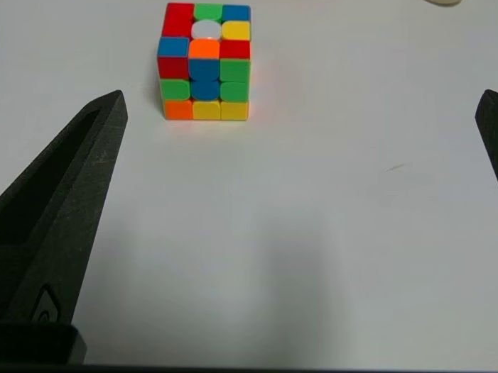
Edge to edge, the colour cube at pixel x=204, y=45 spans six centimetres.
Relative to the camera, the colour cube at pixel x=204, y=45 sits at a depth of twenty-eight centimetres.
